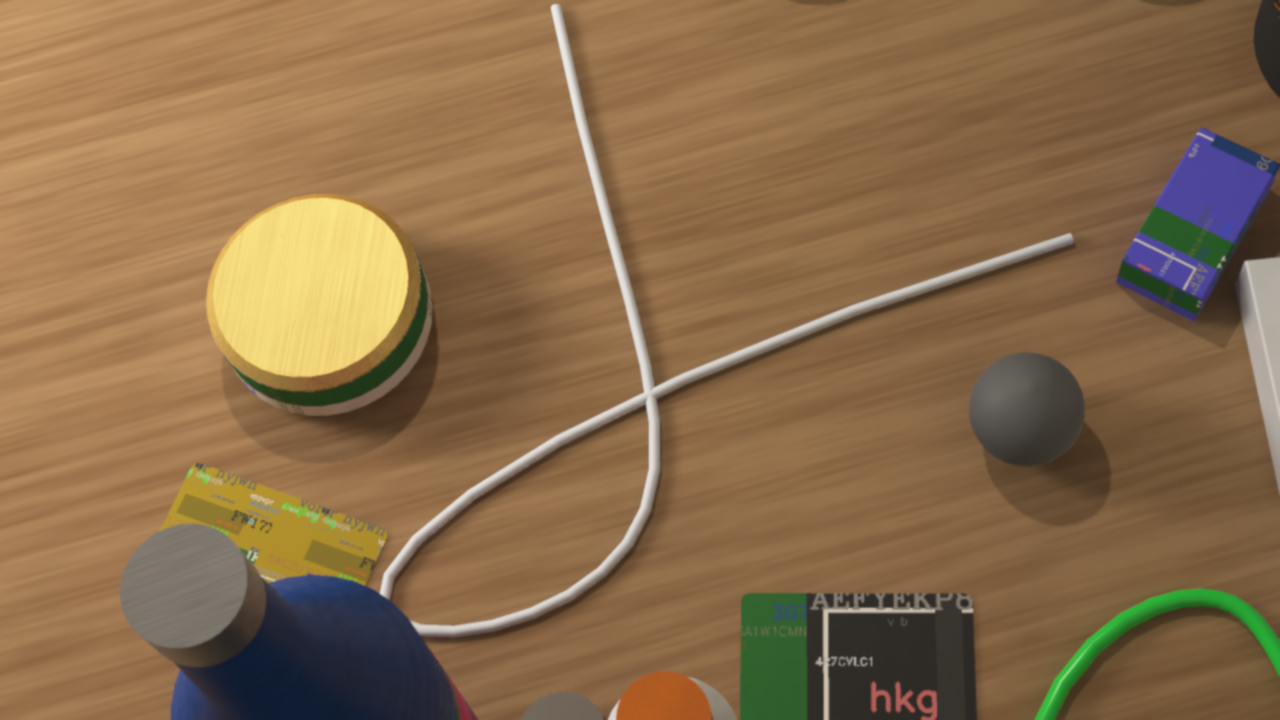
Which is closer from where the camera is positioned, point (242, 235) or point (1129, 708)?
point (1129, 708)

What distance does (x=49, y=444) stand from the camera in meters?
0.83

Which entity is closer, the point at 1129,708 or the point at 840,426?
the point at 1129,708

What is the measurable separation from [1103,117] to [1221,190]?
0.07 m

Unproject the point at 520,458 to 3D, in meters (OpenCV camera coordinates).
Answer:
(-0.046, 0.038, 0.803)

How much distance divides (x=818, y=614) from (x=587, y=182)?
206 mm

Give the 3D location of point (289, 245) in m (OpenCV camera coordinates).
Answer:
(-0.138, -0.045, 0.813)

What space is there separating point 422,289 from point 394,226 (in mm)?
28

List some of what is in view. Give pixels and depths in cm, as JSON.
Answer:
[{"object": "box", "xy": [1197, 223], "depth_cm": 79.6}]

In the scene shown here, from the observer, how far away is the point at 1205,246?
79.2 cm

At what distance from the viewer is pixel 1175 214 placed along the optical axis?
798 millimetres

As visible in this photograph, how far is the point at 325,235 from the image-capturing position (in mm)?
813

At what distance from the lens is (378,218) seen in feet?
2.67

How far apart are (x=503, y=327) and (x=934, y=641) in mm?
212

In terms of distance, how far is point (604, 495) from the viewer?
0.80 metres

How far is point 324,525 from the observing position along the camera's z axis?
0.80 metres

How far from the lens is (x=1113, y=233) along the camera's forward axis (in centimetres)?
82.2
